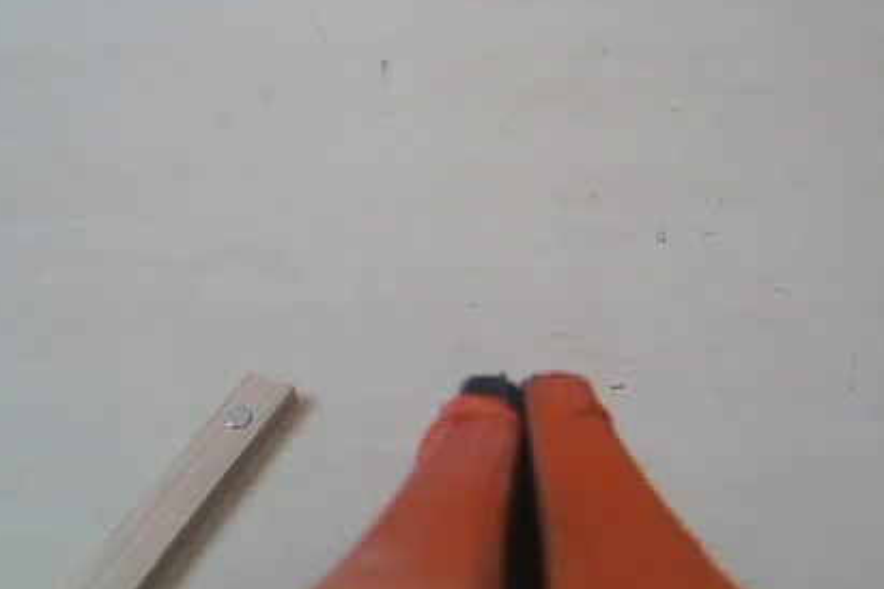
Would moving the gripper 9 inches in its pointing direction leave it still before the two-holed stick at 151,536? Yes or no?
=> no
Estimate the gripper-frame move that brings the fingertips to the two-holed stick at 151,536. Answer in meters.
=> left: 0.105, down: 0.132, forward: 0.148
